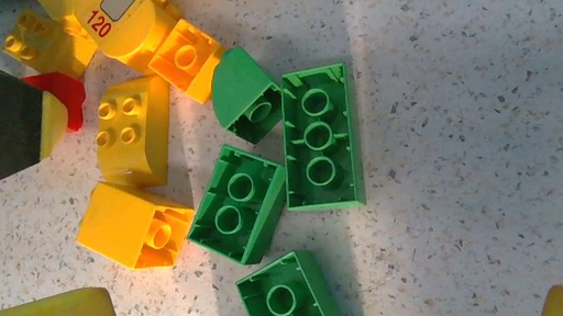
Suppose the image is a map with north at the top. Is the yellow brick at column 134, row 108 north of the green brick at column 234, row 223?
yes
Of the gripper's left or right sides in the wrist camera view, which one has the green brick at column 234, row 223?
left
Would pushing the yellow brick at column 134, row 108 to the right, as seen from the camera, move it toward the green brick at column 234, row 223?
yes
